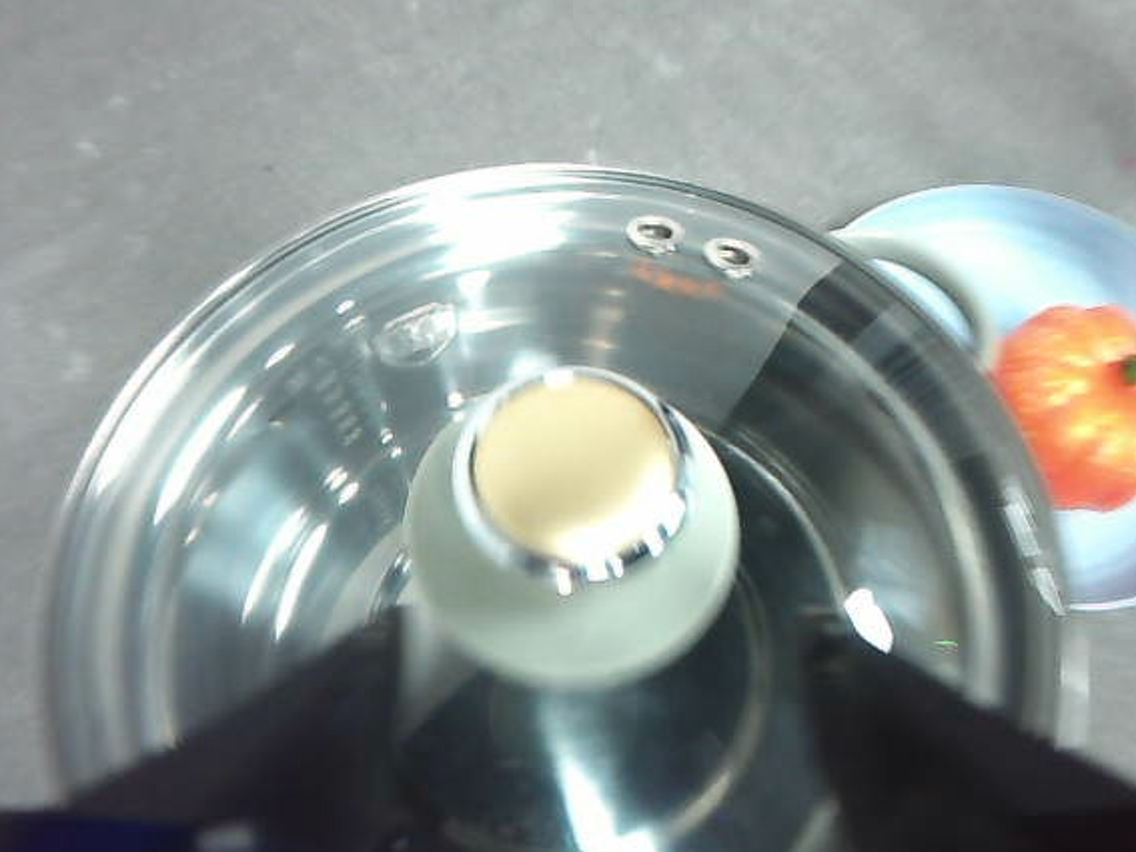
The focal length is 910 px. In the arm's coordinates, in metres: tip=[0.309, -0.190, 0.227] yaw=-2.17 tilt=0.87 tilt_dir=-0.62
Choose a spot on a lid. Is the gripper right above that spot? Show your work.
Lid: at (604, 426)
Going straight down, the gripper lands at: (594, 829)
Offset right in the image ≈ 0.000 m
Offset up in the image ≈ 0.047 m
Image right, in the arm's axes = (cos(yaw), sin(yaw)) = (cos(-2.17), sin(-2.17)) = (-0.564, -0.826)
Image up, in the arm's axes = (-sin(yaw), cos(yaw)) = (0.826, -0.564)
Move = offset right · image right + offset up · image up = 0.000 · (-0.564, -0.826) + 0.047 · (0.826, -0.564) = (0.039, -0.027) m
Goal = tip + move = (0.309, -0.190) + (0.039, -0.027) = (0.348, -0.217) m
Distance to move = √(0.039² + (-0.027)²) = 0.047 m
Lined up (within 0.02 m)? 0.047 ≥ 0.02, so no
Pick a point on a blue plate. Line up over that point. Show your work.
Blue plate: at (1040, 251)
Going straight down, the gripper lands at: (594, 829)
Offset right in the image ≈ 0.216 m
Offset up in the image ≈ 0.259 m
Image right, in the arm's axes = (cos(yaw), sin(yaw)) = (cos(-2.17), sin(-2.17)) = (-0.564, -0.826)
Image up, in the arm's axes = (-sin(yaw), cos(yaw)) = (0.826, -0.564)
Move = offset right · image right + offset up · image up = 0.216 · (-0.564, -0.826) + 0.259 · (0.826, -0.564) = (0.092, -0.324) m
Goal = tip + move = (0.309, -0.190) + (0.092, -0.324) = (0.401, -0.514) m
Distance to move = √(0.092² + (-0.324)²) = 0.337 m
Lined up already (within 0.02 m)? 0.337 ≥ 0.02, so no
